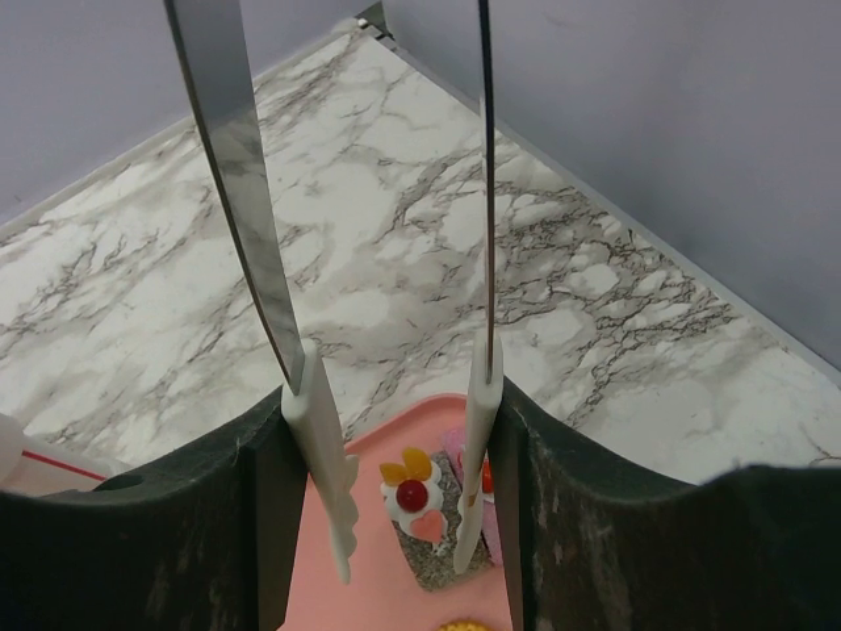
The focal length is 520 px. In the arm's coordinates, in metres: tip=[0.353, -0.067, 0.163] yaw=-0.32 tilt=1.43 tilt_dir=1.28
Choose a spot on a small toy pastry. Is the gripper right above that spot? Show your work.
Small toy pastry: pixel (422, 489)
Going straight down, the gripper lands at: (456, 477)
Gap right in the image ≈ -0.014 m
Gap up in the image ≈ -0.007 m
Image right, in the arm's axes = (cos(yaw), sin(yaw)) = (cos(-0.32), sin(-0.32)) = (0.949, -0.315)
Image up, in the arm's axes = (-sin(yaw), cos(yaw)) = (0.315, 0.949)
Move = gap right * image right + gap up * image up = -0.014 * (0.949, -0.315) + (-0.007) * (0.315, 0.949) = (-0.015, -0.002) m
New position = tip + move = (0.353, -0.067) + (-0.015, -0.002) = (0.338, -0.069) m
Distance to move = sqrt((-0.015)^2 + (-0.002)^2) = 0.015 m
Lined up (within 0.02 m)? 0.015 < 0.02, so yes
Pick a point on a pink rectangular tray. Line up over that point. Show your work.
Pink rectangular tray: pixel (384, 598)
Going straight down, the gripper lands at: (456, 477)
Gap right in the image ≈ -0.045 m
Gap up in the image ≈ -0.045 m
Image right, in the arm's axes = (cos(yaw), sin(yaw)) = (cos(-0.32), sin(-0.32)) = (0.949, -0.315)
Image up, in the arm's axes = (-sin(yaw), cos(yaw)) = (0.315, 0.949)
Move = gap right * image right + gap up * image up = -0.045 * (0.949, -0.315) + (-0.045) * (0.315, 0.949) = (-0.057, -0.029) m
New position = tip + move = (0.353, -0.067) + (-0.057, -0.029) = (0.296, -0.096) m
Distance to move = sqrt((-0.057)^2 + (-0.029)^2) = 0.064 m
Lined up before the move (within 0.02 m)? 0.064 >= 0.02, so no
